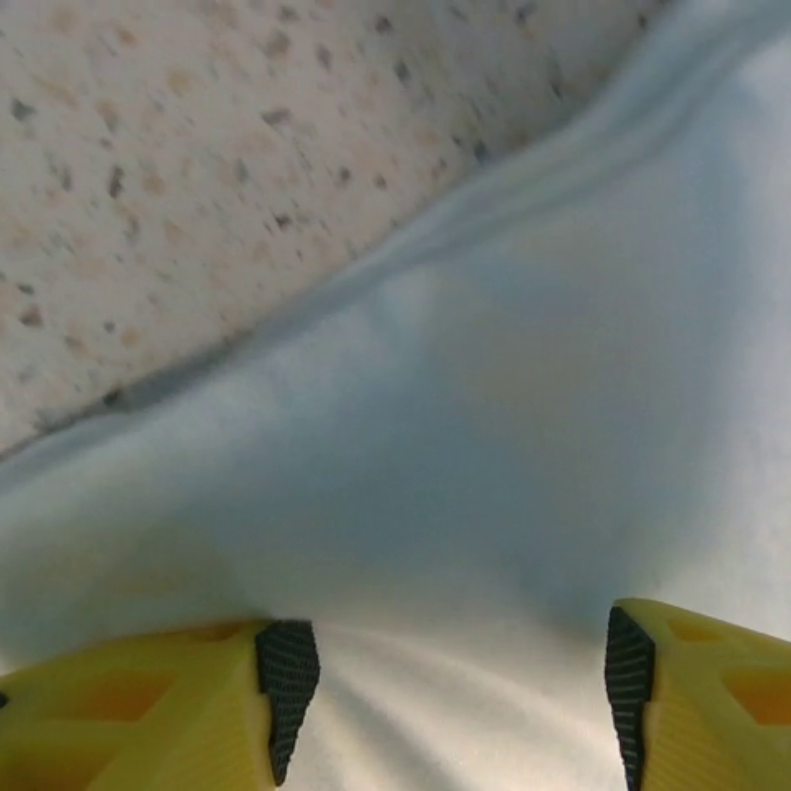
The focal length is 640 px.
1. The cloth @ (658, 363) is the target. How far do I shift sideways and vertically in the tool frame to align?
3.3 centimetres to the right and 3.1 centimetres up.
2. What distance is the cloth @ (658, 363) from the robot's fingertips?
Roughly 5.2 centimetres.
